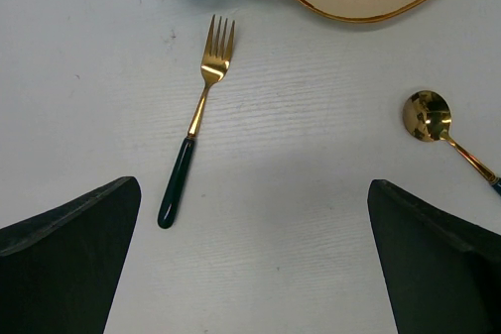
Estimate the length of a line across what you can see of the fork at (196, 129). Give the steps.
Physical size: about 18.6 cm
Edges: (169, 227), (227, 19)
Size in pixels = sqrt((227 - 169)^2 + (227 - 19)^2) = 216 px
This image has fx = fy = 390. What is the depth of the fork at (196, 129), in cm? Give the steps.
Distance = focal length * physical size / size in pixels = 390 * 18.6 / 216 = 33.6 cm
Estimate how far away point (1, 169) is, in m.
0.354
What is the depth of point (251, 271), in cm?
34.4
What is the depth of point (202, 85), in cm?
34.2
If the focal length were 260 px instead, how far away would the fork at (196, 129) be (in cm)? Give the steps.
Distance = focal length * physical size / size in pixels = 260 * 18.6 / 216 = 22.4 cm
